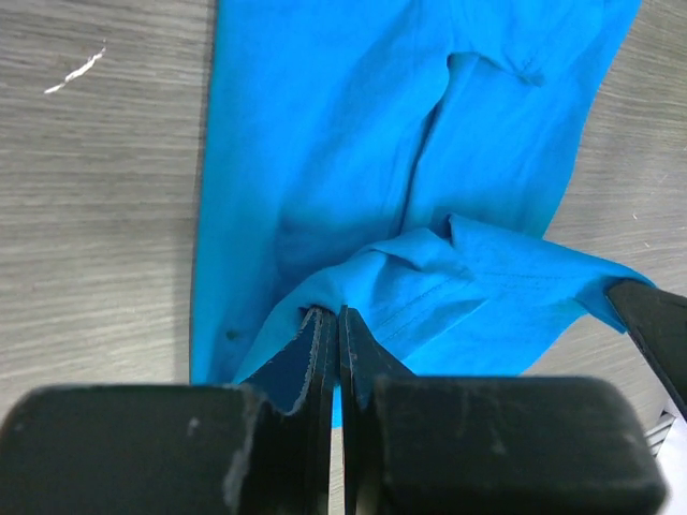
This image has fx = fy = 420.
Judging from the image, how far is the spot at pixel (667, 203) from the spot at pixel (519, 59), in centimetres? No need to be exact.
26 centimetres
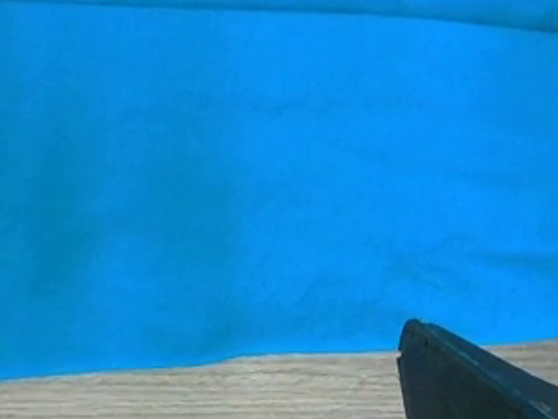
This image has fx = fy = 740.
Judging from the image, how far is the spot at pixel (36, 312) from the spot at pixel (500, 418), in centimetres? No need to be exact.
17 centimetres
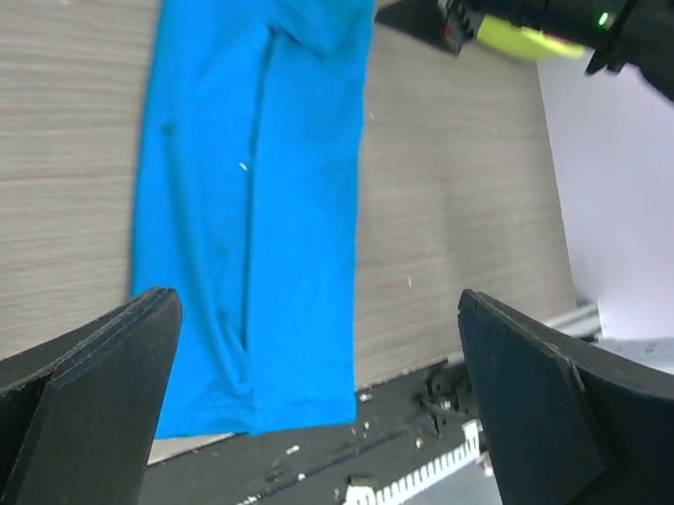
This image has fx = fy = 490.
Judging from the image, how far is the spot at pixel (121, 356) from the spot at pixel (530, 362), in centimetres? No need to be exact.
9 centimetres
